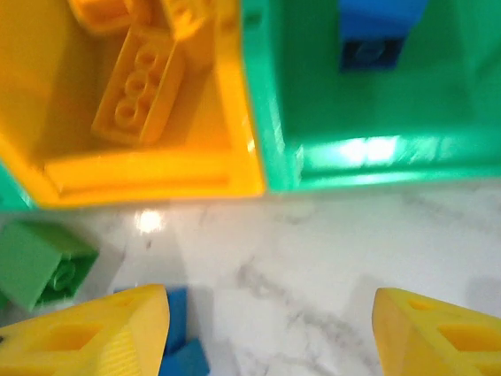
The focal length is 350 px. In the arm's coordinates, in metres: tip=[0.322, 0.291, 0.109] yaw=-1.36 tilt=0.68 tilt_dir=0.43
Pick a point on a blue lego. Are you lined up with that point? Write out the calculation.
Blue lego: at (187, 364)
Going straight down, the gripper lands at: (302, 280)
Offset right in the picture ~ -0.053 m
Offset up in the picture ~ -0.039 m
Picture right, in the arm's axes = (cos(yaw), sin(yaw)) = (cos(-1.36), sin(-1.36)) = (0.209, -0.978)
Picture up, in the arm's axes = (-sin(yaw), cos(yaw)) = (0.978, 0.209)
Move = offset right * picture right + offset up * picture up = -0.053 * (0.209, -0.978) + (-0.039) * (0.978, 0.209) = (-0.049, 0.044) m
Target = tip + move = (0.322, 0.291) + (-0.049, 0.044) = (0.273, 0.335) m
Distance to move = sqrt((-0.049)**2 + 0.044**2) = 0.066 m
Lined up (within 0.02 m)? 0.066 >= 0.02, so no
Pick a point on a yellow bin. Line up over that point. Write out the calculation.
Yellow bin: at (50, 70)
Going straight down, the gripper lands at: (302, 280)
Offset right in the picture ~ -0.121 m
Offset up in the picture ~ 0.103 m
Picture right, in the arm's axes = (cos(yaw), sin(yaw)) = (cos(-1.36), sin(-1.36)) = (0.209, -0.978)
Picture up, in the arm's axes = (-sin(yaw), cos(yaw)) = (0.978, 0.209)
Move = offset right * picture right + offset up * picture up = -0.121 * (0.209, -0.978) + 0.103 * (0.978, 0.209) = (0.075, 0.140) m
Target = tip + move = (0.322, 0.291) + (0.075, 0.140) = (0.397, 0.431) m
Distance to move = sqrt(0.075**2 + 0.140**2) = 0.159 m
Lined up already (within 0.02 m)? 0.159 >= 0.02, so no
